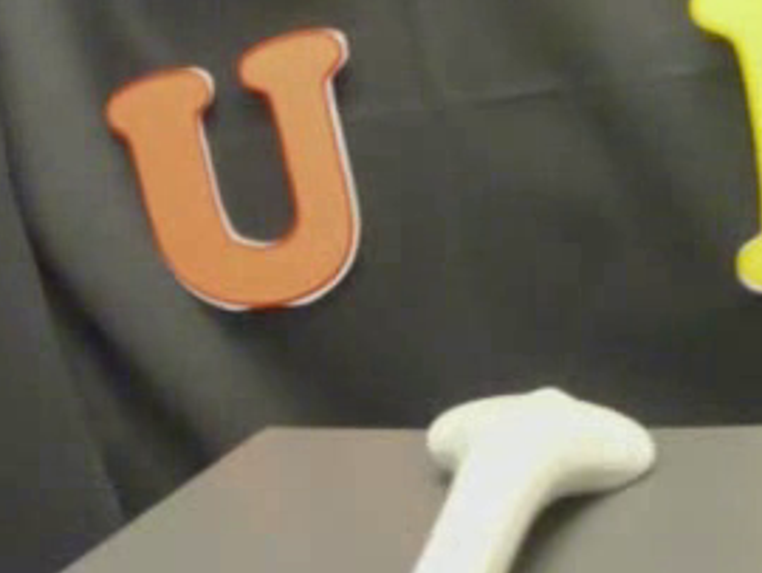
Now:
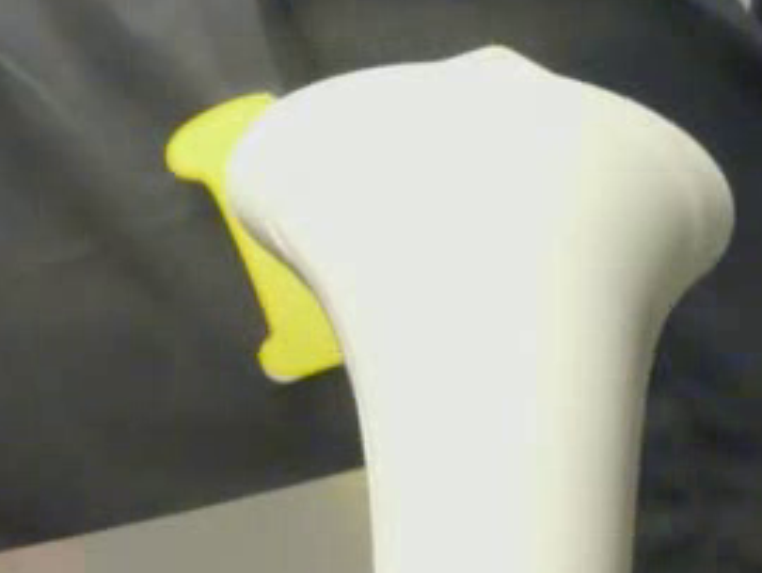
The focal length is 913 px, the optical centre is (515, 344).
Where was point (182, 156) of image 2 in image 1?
[709, 4]
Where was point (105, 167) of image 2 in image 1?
[599, 0]
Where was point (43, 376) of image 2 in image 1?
[445, 223]
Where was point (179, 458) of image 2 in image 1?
[587, 351]
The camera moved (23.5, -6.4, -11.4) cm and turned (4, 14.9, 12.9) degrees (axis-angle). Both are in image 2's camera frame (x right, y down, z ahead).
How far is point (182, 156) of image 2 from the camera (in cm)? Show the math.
In image 1: (709, 4)
Lens distortion: too large to triangulate
Depth ≈ 83.3 cm
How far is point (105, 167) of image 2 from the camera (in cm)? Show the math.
In image 1: (599, 0)
Lens distortion: too large to triangulate
Depth ≈ 83.7 cm
